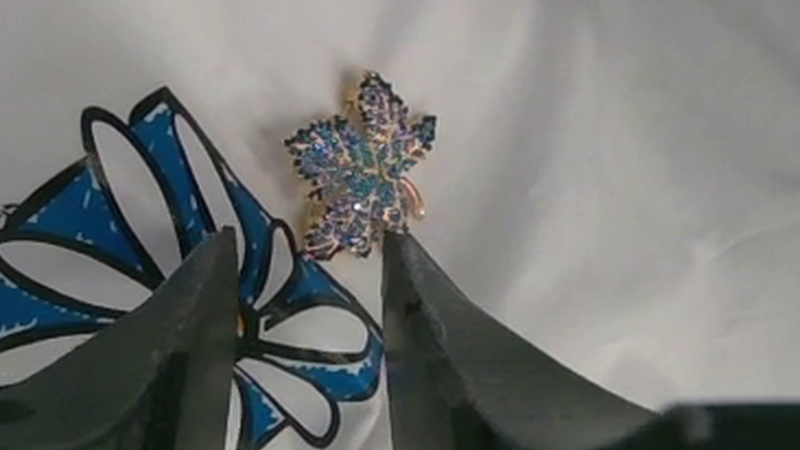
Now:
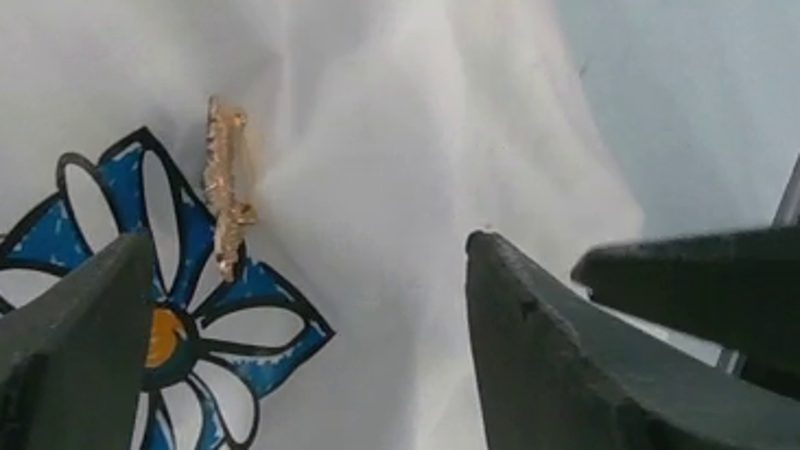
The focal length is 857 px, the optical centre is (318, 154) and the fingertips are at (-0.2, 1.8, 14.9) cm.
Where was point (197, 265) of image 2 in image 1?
[264, 252]
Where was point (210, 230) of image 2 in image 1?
[260, 213]
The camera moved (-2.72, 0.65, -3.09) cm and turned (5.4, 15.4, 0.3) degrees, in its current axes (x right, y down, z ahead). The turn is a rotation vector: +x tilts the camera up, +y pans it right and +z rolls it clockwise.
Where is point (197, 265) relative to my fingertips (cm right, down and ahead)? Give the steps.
Same point in image 1: (264, 252)
Lens distortion: small
Without the rotation = (264, 252) rotated by (-5.4, -15.4, -0.3) degrees = (21, 344)
Parallax in x = 21 - 197 = -176 px
Pixels from centre = 21 - 318 = -297 px
Depth = (focal length * move right - pixels from centre * move ahead) / parallax = (857 * (-2.72) - (-297) * (-3.09)) / (-176) = (-2331.04 - 917.73) / (-176) = -3248.77 / (-176) = 18.5 cm
Right of the camera = (x - centre x) * depth / focal length = (197 - 318) * 18.5 / 857 = -2.6 cm
Down from the camera = (y - centre y) * depth / focal length = (265 - 154) * 18.5 / 857 = 2.4 cm
Offset = (right, down, depth) - fingertips = (-2.6, 2.4, 18.5) - (-0.2, 1.8, 14.9) = (-2.4, 0.6, 3.6) cm
Would closing now pinch that exact spot? no
